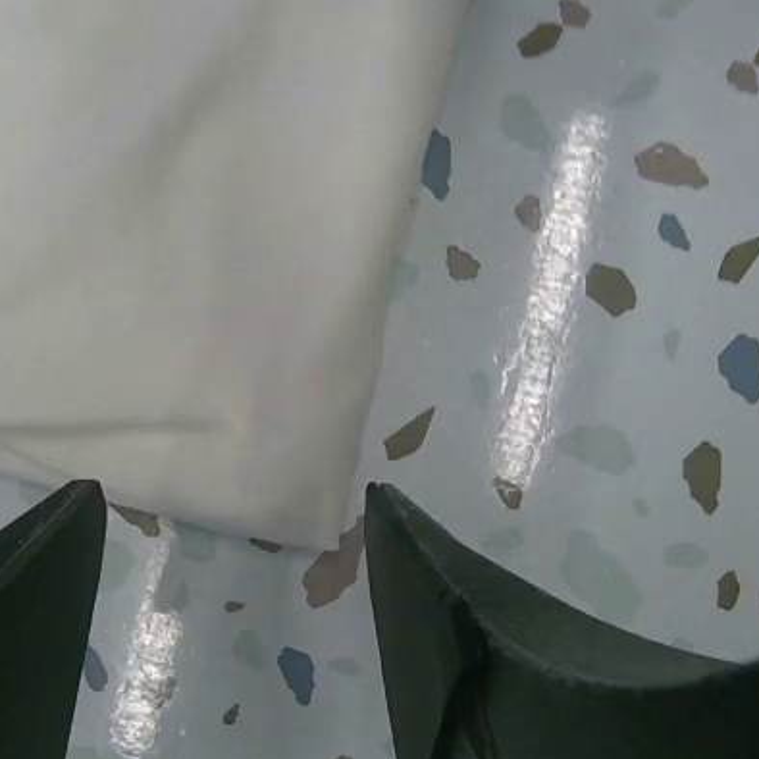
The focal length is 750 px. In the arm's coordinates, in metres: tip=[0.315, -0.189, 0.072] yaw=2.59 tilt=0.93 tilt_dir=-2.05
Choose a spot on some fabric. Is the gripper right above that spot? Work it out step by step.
Fabric: at (45, 199)
Spot straight below the gripper: (262, 480)
Gap right in the picture ≈ -0.064 m
Gap up in the picture ≈ 0.081 m
Picture right, in the arm's axes = (cos(yaw), sin(yaw)) = (cos(2.59), sin(2.59)) = (-0.852, 0.524)
Picture up, in the arm's axes = (-sin(yaw), cos(yaw)) = (-0.524, -0.852)
Move = gap right × picture right + gap up × picture up = -0.064 × (-0.852, 0.524) + 0.081 × (-0.524, -0.852) = (0.012, -0.103) m
Goal = tip + move = (0.315, -0.189) + (0.012, -0.103) = (0.327, -0.292) m
Length of the move = √(0.012² + (-0.103)²) = 0.104 m
Lined up (within 0.02 m)? 0.104 ≥ 0.02, so no
